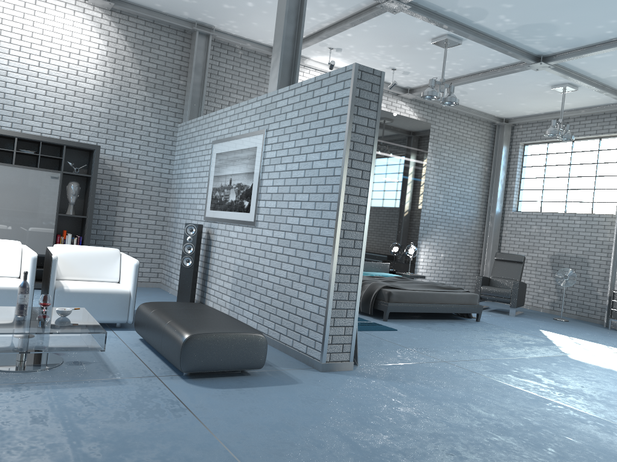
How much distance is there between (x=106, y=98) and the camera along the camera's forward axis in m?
7.55

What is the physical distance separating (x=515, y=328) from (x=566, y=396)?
378 centimetres

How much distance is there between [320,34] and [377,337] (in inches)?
174

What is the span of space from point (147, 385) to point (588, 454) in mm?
2718

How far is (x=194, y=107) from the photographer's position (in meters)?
8.01

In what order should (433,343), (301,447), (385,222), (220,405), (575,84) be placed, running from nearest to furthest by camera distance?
(301,447) → (220,405) → (433,343) → (575,84) → (385,222)

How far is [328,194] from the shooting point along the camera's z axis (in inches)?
175

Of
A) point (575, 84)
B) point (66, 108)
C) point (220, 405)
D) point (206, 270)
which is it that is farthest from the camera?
point (575, 84)

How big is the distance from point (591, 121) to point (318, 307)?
8332 mm

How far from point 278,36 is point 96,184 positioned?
3178 millimetres

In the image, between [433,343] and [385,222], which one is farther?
[385,222]

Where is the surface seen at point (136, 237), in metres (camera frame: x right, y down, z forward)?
(-2.54, 0.10, 7.88)

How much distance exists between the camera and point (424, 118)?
10714 mm

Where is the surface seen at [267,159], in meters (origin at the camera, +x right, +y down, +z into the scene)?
(-0.41, -0.73, 5.45)

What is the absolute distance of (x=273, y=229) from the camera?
17.1 ft

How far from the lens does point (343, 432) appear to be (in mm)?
3039

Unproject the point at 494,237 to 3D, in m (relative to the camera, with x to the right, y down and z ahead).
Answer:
(4.02, 0.14, 11.55)

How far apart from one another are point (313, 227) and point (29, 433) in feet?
8.68

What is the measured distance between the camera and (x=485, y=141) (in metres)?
11.7

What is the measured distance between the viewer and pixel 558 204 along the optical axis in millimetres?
10835

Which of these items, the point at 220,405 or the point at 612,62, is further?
the point at 612,62

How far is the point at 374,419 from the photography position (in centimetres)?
331

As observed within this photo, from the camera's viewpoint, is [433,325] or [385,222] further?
[385,222]
